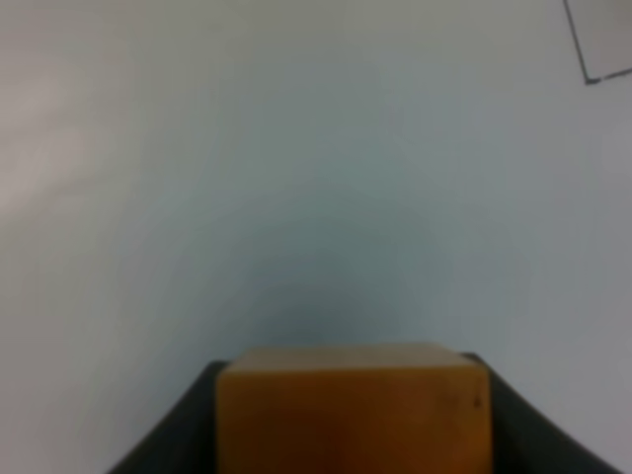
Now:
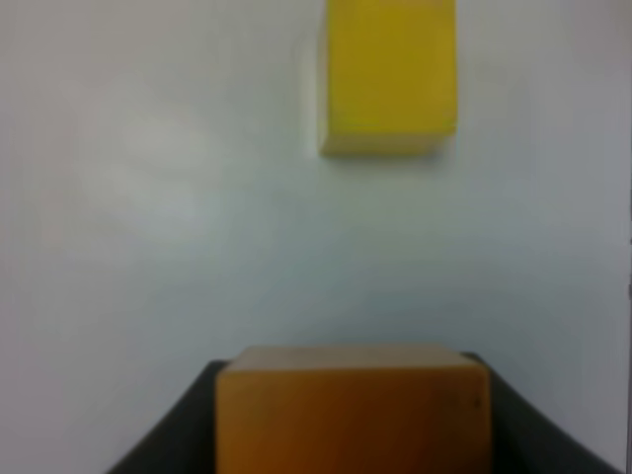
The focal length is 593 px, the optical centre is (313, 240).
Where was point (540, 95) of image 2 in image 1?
out of view
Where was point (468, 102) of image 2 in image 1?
out of view
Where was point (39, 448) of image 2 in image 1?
on the gripper
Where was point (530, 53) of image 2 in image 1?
out of view
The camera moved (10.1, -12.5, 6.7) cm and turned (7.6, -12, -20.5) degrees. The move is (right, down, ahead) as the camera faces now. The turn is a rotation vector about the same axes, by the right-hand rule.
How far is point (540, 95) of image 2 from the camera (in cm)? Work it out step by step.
Match in image 1: out of view, so can't triangulate
Depth by eye ≈ 22.4 cm
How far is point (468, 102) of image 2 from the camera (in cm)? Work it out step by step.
Match in image 1: out of view, so can't triangulate
Depth by eye ≈ 22.1 cm
